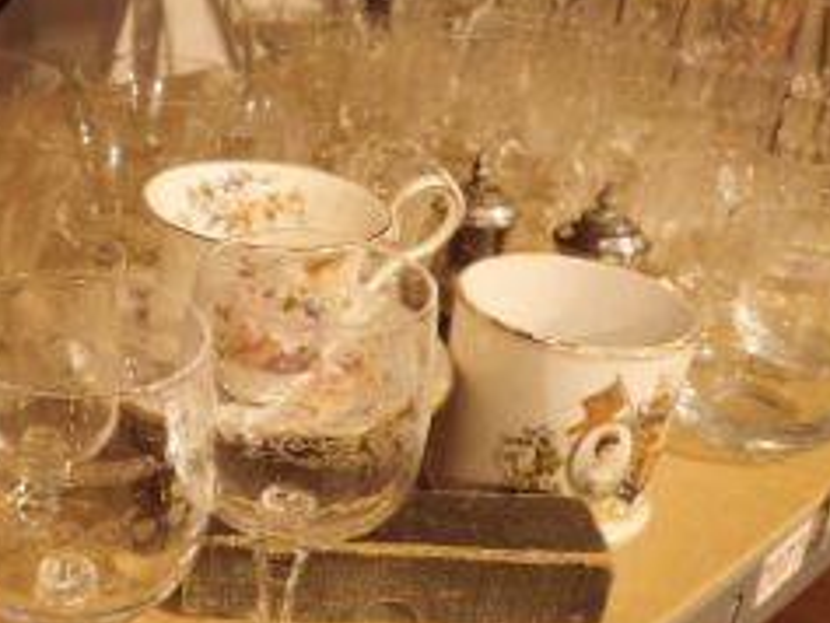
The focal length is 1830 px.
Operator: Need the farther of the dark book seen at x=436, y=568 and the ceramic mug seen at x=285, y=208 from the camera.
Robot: ceramic mug
